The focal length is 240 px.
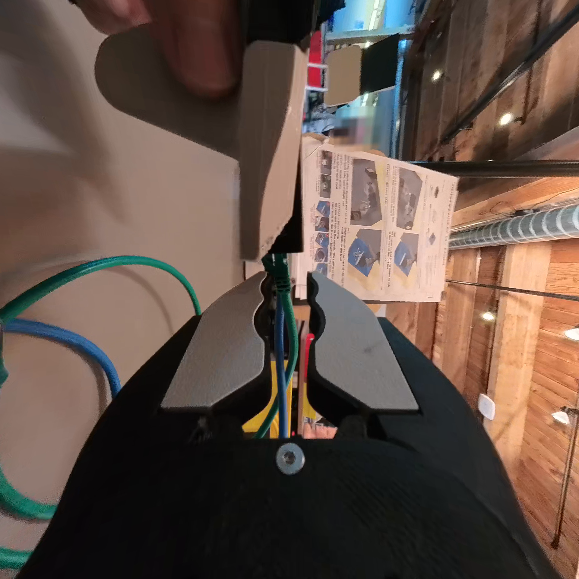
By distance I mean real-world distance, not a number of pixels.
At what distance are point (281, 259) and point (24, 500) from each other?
7.04 inches

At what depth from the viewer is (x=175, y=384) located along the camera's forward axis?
6.9 cm

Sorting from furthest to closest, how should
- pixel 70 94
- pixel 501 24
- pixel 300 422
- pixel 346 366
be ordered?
pixel 501 24 → pixel 300 422 → pixel 70 94 → pixel 346 366

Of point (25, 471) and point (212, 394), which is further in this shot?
point (25, 471)

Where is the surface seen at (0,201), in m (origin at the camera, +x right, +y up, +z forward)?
(-0.133, 0.041, 0.112)

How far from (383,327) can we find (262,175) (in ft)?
0.216

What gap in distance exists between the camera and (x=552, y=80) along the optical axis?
2.614 metres

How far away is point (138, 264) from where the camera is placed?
7.12 inches

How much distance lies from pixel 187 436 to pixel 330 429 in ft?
8.223

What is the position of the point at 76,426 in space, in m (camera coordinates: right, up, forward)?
(-0.134, -0.086, 0.152)

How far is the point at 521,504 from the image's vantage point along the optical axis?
2997mm

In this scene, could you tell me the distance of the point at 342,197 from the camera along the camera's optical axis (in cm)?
46.5

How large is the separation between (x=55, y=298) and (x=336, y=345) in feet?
0.522

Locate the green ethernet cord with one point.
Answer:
(289,329)

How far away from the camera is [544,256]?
276.9cm

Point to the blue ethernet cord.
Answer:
(280,344)

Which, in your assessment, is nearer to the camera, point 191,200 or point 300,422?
point 191,200

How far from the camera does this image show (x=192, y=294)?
0.250 meters

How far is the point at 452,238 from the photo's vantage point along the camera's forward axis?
11.211 feet
